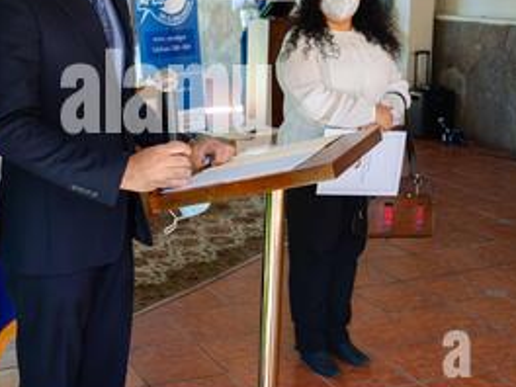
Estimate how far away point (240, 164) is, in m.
1.461
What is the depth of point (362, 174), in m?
2.701
